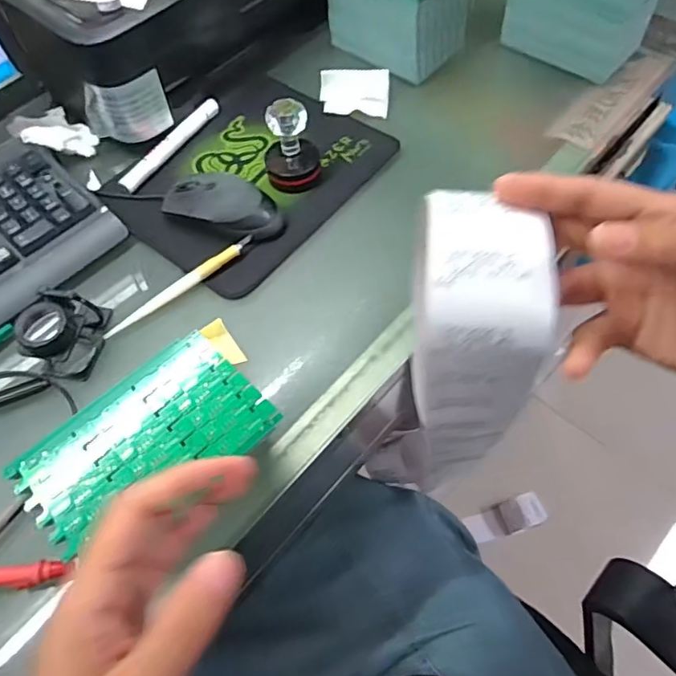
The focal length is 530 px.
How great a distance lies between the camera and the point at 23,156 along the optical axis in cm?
50.7

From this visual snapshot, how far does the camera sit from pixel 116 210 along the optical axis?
1.616ft

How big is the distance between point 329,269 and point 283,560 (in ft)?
1.03

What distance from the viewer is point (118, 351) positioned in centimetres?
43.8

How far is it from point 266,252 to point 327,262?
0.247 feet

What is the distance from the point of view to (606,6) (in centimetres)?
53.7

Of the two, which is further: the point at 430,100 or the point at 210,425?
the point at 430,100

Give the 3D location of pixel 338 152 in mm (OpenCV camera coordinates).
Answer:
(0, -191, 549)

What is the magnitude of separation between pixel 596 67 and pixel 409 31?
8.29 inches

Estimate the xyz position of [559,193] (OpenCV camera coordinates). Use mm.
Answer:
(106, -69, 255)

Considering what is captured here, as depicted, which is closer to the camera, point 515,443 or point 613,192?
point 613,192

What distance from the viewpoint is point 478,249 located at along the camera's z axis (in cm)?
24.6

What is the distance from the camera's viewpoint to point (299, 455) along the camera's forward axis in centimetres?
39.2

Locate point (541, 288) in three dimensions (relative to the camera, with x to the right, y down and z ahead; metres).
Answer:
(0.092, -0.022, 0.240)

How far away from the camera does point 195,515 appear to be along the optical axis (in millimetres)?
265

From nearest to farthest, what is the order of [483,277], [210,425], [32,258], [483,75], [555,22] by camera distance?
1. [483,277]
2. [210,425]
3. [32,258]
4. [555,22]
5. [483,75]

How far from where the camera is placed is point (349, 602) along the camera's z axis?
0.53 metres

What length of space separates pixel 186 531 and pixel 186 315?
0.758 feet

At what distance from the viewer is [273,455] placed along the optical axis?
1.271 ft

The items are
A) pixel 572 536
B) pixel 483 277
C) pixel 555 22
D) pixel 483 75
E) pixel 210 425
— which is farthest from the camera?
pixel 572 536

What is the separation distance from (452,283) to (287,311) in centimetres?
27.7

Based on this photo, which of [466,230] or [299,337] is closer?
[466,230]

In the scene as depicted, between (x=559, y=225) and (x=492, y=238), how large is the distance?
0.149 ft
